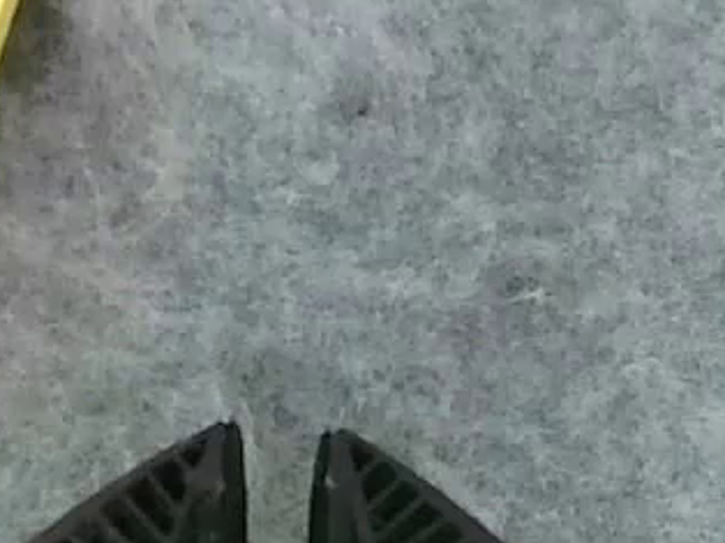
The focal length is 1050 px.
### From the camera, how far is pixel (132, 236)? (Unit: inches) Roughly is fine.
5 in

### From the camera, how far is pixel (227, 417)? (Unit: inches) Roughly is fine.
6 in

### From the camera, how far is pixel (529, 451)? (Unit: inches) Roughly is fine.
6 in

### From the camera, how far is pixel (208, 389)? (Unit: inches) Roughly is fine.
6 in

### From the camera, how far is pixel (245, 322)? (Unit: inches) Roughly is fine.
6 in

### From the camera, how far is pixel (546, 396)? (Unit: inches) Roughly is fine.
6 in

